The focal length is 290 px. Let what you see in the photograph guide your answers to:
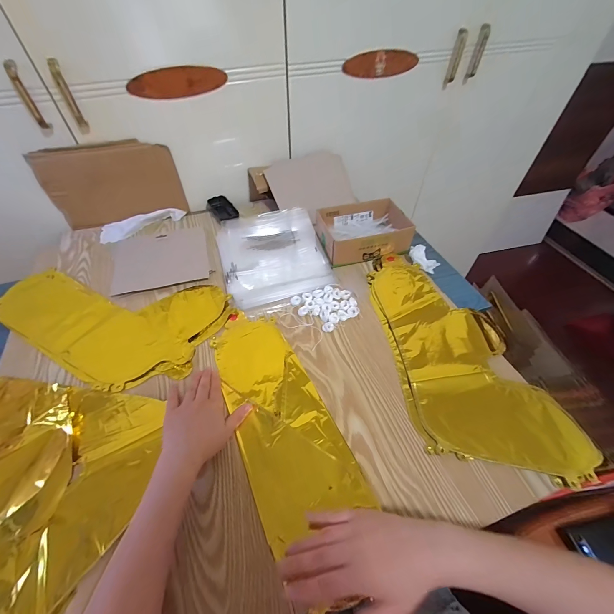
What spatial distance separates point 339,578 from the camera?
27.7 centimetres

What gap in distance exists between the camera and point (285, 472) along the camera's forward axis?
0.376 m

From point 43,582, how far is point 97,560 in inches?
2.19

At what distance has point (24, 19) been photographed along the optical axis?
48.4 cm

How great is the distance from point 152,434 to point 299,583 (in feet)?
0.854

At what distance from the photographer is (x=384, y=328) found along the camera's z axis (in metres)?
0.534

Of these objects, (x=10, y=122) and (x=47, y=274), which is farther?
(x=10, y=122)

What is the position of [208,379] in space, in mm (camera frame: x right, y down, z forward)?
(-155, 114, 451)

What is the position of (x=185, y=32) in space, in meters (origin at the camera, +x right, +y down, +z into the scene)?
(-0.245, -0.549, 0.578)

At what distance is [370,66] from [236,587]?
98.0 cm

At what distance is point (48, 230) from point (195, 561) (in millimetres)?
1069

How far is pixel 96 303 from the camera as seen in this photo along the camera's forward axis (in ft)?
1.838

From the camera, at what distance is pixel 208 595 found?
0.990 ft

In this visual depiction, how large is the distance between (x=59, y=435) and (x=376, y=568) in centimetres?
43.2

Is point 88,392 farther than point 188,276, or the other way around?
point 188,276

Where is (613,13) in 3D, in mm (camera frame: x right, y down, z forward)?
(835, -801, 819)

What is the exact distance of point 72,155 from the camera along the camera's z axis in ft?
1.954

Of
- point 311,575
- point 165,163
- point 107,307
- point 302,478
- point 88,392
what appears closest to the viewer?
point 311,575

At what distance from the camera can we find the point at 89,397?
43.2cm

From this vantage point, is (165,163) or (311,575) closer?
(311,575)

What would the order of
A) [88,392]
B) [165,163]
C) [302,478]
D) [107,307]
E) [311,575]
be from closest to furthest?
[311,575] → [302,478] → [88,392] → [107,307] → [165,163]

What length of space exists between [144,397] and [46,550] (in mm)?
190

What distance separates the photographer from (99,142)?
1.995 ft
